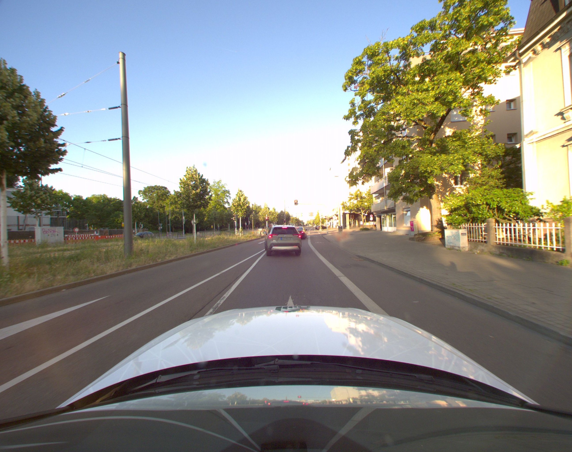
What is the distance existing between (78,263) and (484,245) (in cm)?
1631

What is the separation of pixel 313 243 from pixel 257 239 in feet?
29.6

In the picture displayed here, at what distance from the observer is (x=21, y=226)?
33.7m

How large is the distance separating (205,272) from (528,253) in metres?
10.8

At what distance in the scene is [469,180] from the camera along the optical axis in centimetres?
1573

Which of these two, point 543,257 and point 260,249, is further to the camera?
point 260,249

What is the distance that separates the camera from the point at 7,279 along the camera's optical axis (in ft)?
17.9

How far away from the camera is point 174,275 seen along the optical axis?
22.8ft

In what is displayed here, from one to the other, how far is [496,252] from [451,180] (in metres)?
12.3

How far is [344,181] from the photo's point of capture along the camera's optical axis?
1906 cm

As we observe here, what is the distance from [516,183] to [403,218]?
30.1 feet

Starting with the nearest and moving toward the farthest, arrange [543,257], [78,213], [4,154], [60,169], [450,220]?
[4,154] → [543,257] → [60,169] → [450,220] → [78,213]

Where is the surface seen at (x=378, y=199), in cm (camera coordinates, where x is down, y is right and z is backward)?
(-412, 1449, -3521)

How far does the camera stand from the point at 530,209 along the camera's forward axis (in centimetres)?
853

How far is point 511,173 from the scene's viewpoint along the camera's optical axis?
1311cm

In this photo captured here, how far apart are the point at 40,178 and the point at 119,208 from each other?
3066 inches

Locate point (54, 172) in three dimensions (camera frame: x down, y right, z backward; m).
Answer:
(-1.74, -7.94, -7.20)

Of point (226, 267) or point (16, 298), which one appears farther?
point (226, 267)

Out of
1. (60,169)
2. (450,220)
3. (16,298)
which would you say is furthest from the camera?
(450,220)

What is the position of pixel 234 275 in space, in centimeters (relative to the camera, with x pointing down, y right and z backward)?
(160, -177, -683)

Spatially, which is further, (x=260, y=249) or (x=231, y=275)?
(x=260, y=249)

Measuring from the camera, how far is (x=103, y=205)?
6461cm

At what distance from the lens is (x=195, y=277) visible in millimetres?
6707
